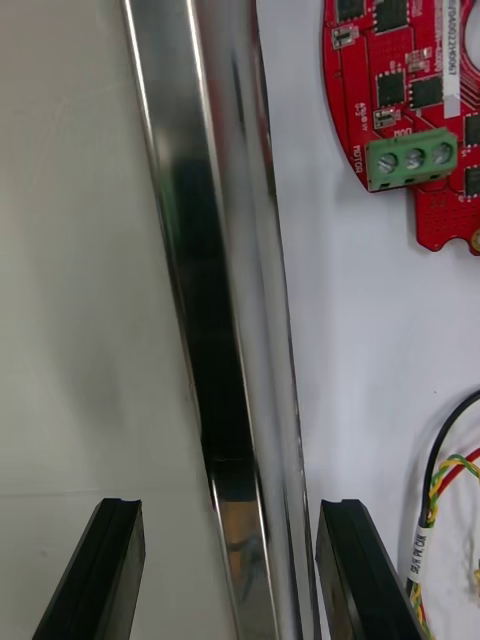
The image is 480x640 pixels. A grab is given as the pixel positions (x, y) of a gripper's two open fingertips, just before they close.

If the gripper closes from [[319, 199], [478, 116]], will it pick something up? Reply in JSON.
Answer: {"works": true}

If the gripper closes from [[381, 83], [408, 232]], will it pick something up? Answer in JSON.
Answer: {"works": true}

